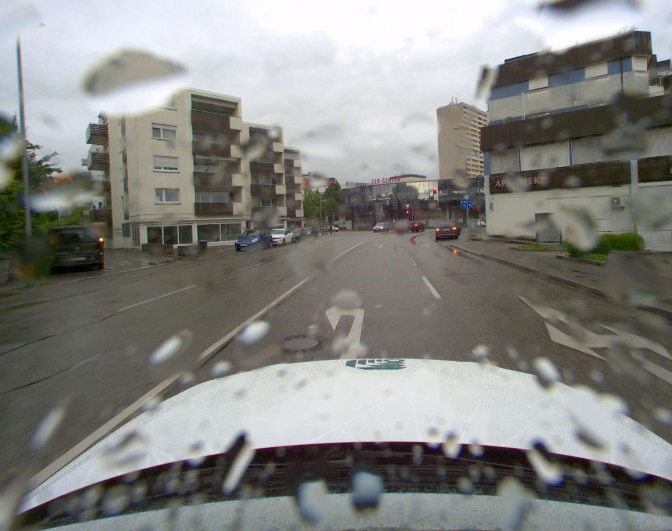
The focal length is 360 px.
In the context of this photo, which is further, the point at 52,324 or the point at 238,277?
the point at 238,277

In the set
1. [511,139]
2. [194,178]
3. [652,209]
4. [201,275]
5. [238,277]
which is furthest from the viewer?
[194,178]

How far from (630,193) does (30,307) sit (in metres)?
30.9

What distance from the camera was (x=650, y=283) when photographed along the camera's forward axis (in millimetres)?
7182

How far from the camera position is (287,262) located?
16.0 metres

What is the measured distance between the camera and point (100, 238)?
16.8 metres

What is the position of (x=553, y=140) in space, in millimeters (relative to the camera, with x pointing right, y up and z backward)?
(16438, 9272, -25085)

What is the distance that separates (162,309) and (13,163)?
1059 inches

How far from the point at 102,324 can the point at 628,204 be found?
28819 mm

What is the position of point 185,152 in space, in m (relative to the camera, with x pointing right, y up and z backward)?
(-13.40, 10.11, -33.02)

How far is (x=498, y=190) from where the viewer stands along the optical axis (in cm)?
2791

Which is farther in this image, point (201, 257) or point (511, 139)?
point (511, 139)

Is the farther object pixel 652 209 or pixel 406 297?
pixel 652 209

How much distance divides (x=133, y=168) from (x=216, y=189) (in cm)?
707

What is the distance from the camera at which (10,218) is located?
14.0m

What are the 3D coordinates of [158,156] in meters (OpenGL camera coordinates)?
(-15.16, 9.33, -31.85)

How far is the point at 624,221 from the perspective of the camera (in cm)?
2317

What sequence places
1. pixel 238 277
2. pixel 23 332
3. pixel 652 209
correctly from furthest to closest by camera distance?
pixel 652 209 → pixel 238 277 → pixel 23 332

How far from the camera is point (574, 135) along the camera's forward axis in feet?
78.5

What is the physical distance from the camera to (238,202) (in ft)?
122

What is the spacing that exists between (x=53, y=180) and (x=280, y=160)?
2481cm

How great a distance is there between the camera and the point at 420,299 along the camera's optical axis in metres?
7.15

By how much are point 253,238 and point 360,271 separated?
16.7m
